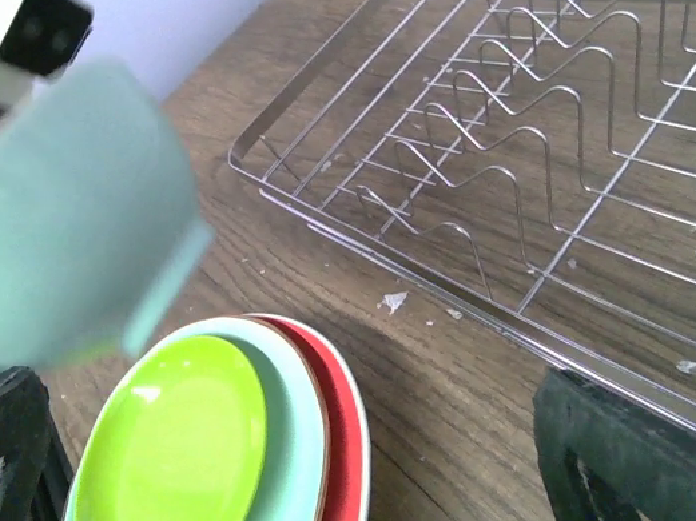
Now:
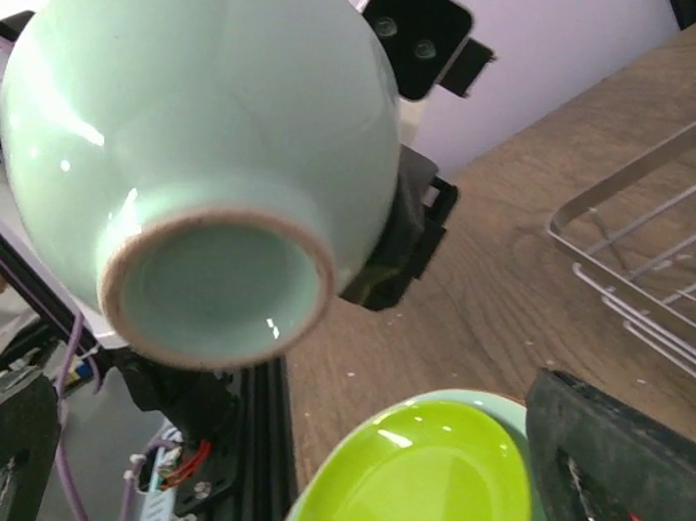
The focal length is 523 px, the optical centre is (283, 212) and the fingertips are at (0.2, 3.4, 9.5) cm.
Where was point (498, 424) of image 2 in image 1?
[228, 341]
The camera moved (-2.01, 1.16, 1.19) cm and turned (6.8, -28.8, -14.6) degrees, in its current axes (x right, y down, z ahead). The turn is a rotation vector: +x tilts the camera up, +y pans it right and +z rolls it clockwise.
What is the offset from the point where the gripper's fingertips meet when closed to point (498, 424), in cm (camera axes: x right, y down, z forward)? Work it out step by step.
In image 1: (228, 341)
Lens distortion: small, but the parallax is too slight for a reliable depth
Depth by eye: about 29.8 cm
Right of the camera: about 12.4 cm
Down from the camera: about 12.2 cm
From the fingertips = (right, down, depth) - fingertips = (12.4, 12.2, 29.8) - (0.2, 3.4, 9.5) = (12.2, 8.8, 20.3) cm
Would the fingertips close on that exact spot? no
